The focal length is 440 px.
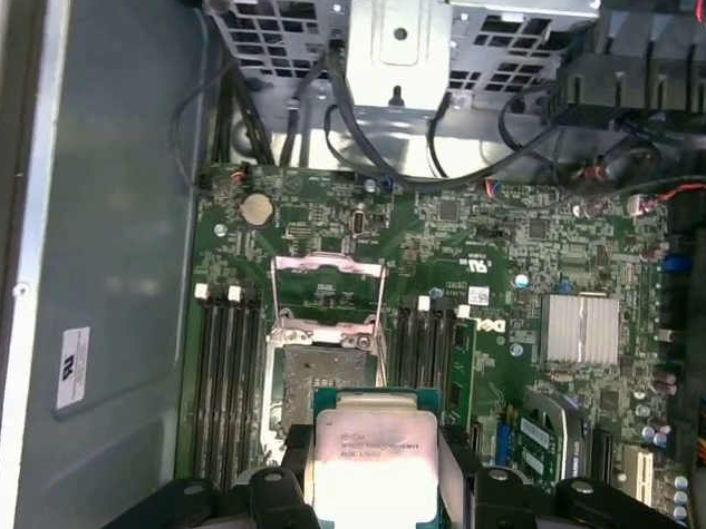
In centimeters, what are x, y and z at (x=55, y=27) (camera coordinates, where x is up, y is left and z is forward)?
(7.6, 9.5, 14.0)

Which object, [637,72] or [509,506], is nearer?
[509,506]

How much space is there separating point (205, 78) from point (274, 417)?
8.68 inches

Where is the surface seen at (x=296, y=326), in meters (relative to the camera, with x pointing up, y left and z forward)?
(-0.038, 0.035, 0.270)

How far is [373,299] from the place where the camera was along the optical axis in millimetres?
282

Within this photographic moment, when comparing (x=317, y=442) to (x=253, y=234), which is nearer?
(x=317, y=442)

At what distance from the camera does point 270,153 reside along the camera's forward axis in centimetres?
29.9

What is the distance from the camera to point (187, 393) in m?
0.278

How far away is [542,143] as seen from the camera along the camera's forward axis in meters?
0.285

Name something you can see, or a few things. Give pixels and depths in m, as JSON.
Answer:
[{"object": "chip", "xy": [375, 454], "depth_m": 0.153}, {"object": "cpu cover", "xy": [327, 290], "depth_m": 0.283}]

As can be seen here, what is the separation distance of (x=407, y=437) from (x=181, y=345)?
0.580 feet

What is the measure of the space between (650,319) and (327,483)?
0.241 meters

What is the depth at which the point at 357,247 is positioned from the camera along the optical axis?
0.285 m

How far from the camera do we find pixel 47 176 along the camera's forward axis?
0.137m

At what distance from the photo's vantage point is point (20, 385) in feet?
0.438

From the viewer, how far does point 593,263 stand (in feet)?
0.929

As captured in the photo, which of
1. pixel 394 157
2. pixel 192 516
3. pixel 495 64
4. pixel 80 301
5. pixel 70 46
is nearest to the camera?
pixel 192 516

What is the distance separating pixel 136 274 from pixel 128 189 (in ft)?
0.141
